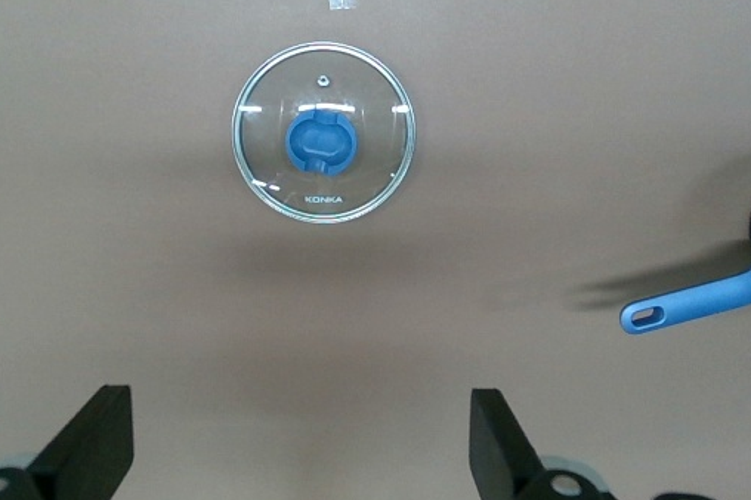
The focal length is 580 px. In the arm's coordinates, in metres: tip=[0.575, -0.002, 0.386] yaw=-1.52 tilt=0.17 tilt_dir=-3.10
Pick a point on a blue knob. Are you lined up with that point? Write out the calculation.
Blue knob: at (321, 135)
Spot straight below the gripper: (328, 155)
Offset right in the image: about -0.006 m
Offset up in the image: about 0.017 m
Image right, in the arm's axes = (cos(yaw), sin(yaw)) = (cos(-1.52), sin(-1.52)) = (0.051, -0.999)
Image up, in the arm's axes = (-sin(yaw), cos(yaw)) = (0.999, 0.051)
Move = offset right * image right + offset up * image up = -0.006 * (0.051, -0.999) + 0.017 * (0.999, 0.051) = (0.017, 0.007) m
Target = tip + move = (0.575, -0.002) + (0.017, 0.007) = (0.592, 0.005) m
Distance to move = sqrt(0.017^2 + 0.007^2) = 0.018 m
Lined up (within 0.02 m)? 0.018 < 0.02, so yes
